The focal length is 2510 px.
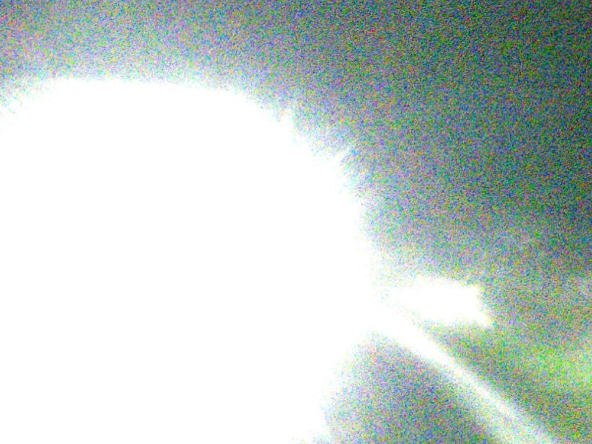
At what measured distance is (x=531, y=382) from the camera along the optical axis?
27.5 metres

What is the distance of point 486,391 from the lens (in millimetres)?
27114

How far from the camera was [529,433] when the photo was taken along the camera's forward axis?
2119cm

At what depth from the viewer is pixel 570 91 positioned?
2686 inches
